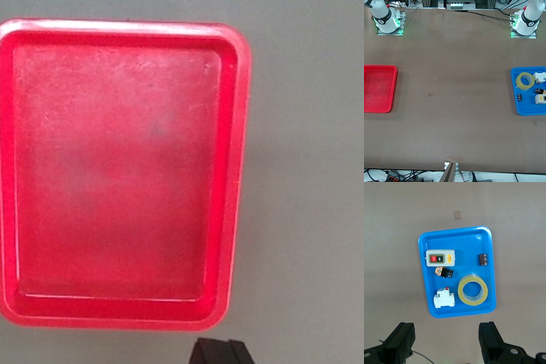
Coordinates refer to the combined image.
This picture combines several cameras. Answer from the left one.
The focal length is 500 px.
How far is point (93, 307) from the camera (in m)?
0.58
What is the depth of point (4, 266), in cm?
55.5
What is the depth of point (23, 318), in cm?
56.6
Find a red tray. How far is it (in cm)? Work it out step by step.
Location: (0, 167)
Endpoints: (110, 328), (119, 22)
Size in the image = sqrt((119 - 110)^2 + (328 - 22)^2) = 306 px
Real size ≈ 33.2 cm
Distance from the camera = focal length * real size / size in the image = 500 * 33.2 / 306 = 54.2 cm
